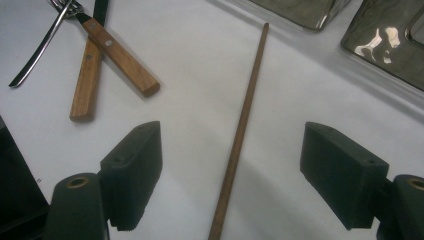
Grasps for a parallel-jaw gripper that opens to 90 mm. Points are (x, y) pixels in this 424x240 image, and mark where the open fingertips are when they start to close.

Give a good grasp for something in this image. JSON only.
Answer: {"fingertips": [[71, 69], [135, 44]]}

